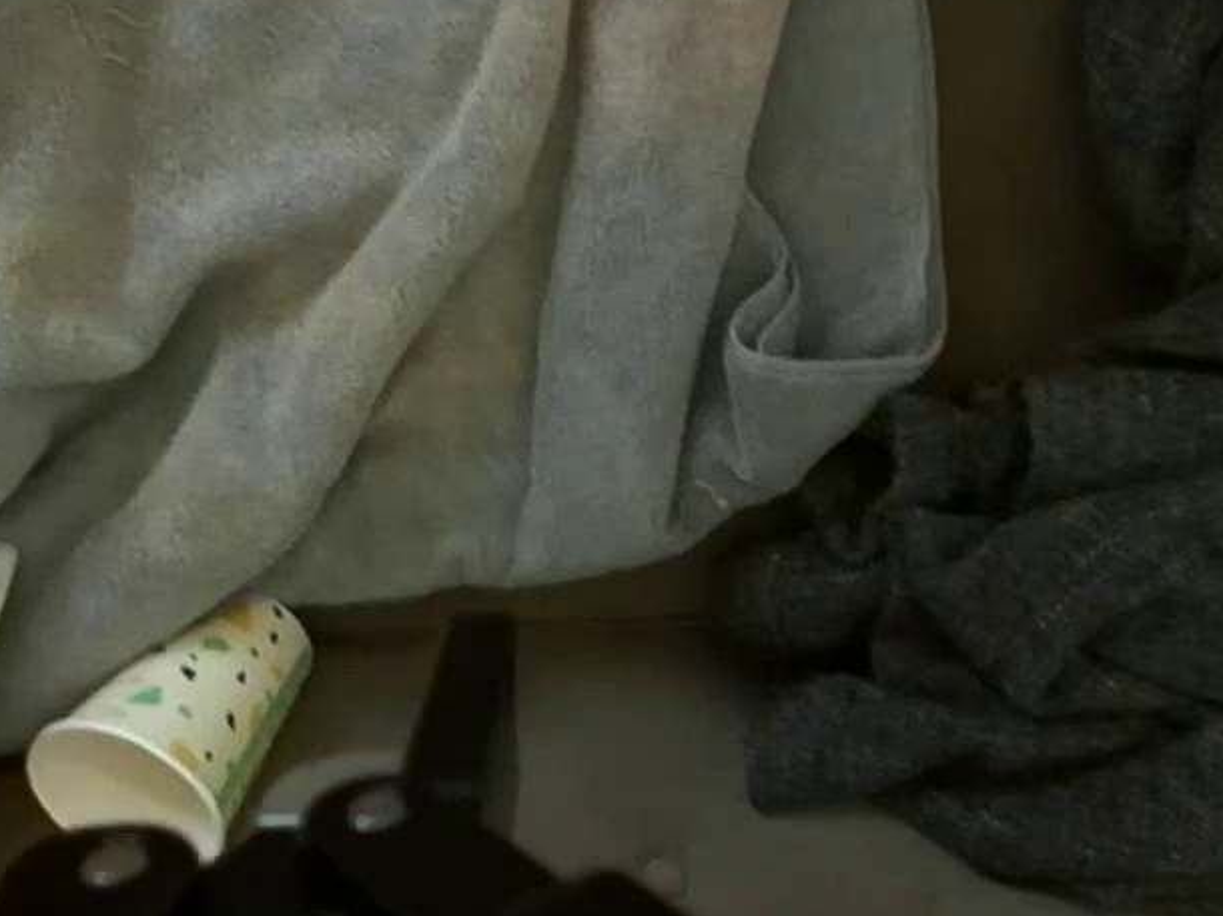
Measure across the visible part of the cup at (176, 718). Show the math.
True size: about 7.3 cm
Edge pixels: (104, 683), (262, 761)
Size in pixels = sqrt((262 - 104)^2 + (761 - 683)^2) = 176 px
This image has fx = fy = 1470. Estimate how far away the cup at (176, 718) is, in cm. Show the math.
Distance from the camera = focal length * true size / size in pixels = 1470 * 7.3 / 176 = 61.0 cm
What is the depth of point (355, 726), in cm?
68.6
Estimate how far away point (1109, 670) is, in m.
0.625
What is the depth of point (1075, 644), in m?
0.613
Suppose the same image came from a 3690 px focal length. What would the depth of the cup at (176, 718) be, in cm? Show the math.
Distance from the camera = focal length * true size / size in pixels = 3690 * 7.3 / 176 = 153.1 cm
